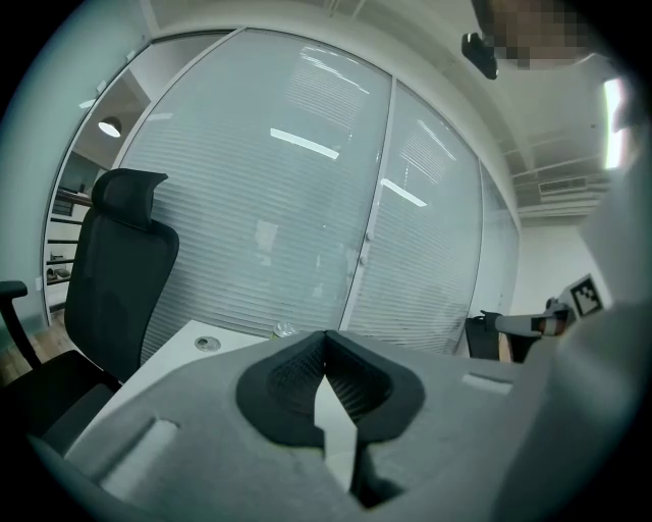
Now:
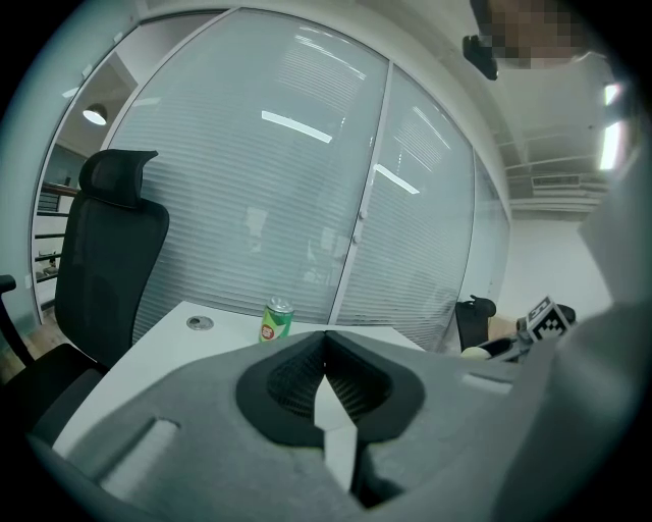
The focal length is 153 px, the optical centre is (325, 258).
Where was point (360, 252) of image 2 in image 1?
[368, 267]
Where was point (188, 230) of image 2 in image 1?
[199, 250]
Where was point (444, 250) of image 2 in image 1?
[453, 262]
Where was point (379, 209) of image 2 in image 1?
[387, 224]
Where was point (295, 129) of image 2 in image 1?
[303, 146]
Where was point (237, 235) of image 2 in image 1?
[246, 251]
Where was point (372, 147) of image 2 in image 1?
[379, 161]
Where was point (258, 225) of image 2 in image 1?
[266, 242]
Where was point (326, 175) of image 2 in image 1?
[334, 192]
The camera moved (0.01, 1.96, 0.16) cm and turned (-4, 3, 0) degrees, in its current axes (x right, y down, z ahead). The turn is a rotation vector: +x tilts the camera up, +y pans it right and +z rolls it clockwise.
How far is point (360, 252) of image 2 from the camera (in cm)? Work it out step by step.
Same point in image 1: (368, 267)
Lens distortion: small
Corrected for the turn = (368, 267) rotated by (4, -3, 0) degrees = (359, 256)
Disparity in y = 256 − 252 = 4 px, too small to triangulate
Depth ≈ 59.3 cm
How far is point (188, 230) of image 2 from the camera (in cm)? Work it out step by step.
Same point in image 1: (199, 250)
Lens distortion: too large to triangulate
Depth ≈ 38.2 cm
